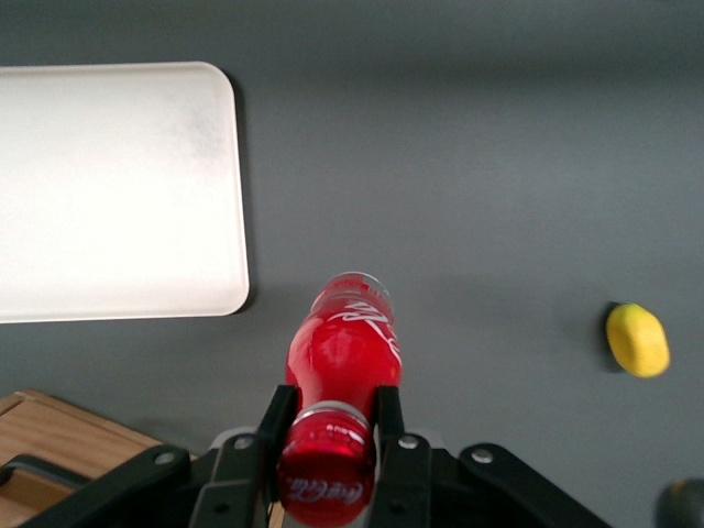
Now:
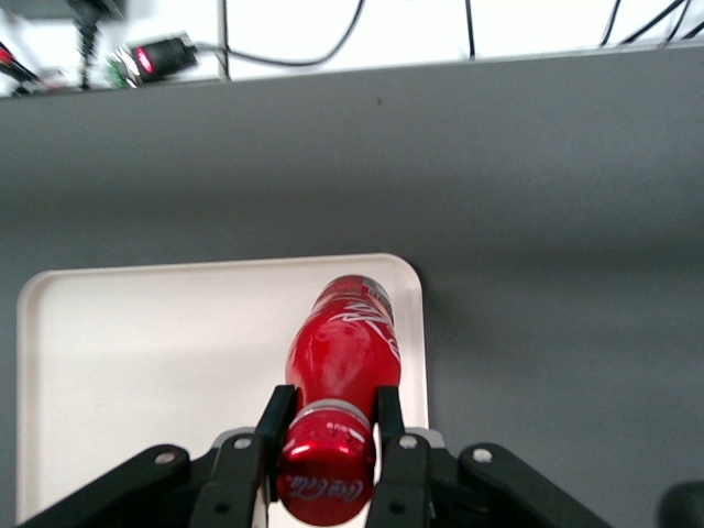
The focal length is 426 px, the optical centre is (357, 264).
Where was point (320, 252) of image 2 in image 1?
[148, 60]
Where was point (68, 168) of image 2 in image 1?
out of view
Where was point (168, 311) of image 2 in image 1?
[12, 113]
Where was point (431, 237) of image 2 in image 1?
[245, 48]
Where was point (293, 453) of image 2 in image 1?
moved
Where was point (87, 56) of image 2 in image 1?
out of view
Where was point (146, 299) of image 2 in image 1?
out of view
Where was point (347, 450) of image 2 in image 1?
moved
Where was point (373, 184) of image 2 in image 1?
out of view
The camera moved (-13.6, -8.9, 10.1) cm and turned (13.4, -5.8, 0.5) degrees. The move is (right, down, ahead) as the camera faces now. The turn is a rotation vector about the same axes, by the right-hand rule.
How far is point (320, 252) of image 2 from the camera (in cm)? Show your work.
In image 1: (148, 60)
Lens distortion: small
Corrected for the turn = (148, 60) rotated by (-13.4, 5.8, -0.5) degrees = (211, 179)
Disparity in x = 211 - 320 = -109 px
Pixels from centre = 211 - 357 = -146 px
Depth = (focal length × move right - pixels from centre × move ahead) / disparity = (426 × (-13.6) - (-146) × 10.1) / (-109) = (-5793.6 - (-1474.6)) / (-109) = -4319 / (-109) = 39.6 cm
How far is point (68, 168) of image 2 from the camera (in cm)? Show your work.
In image 1: out of view, so can't triangulate
Estimated depth ≈ 41.0 cm
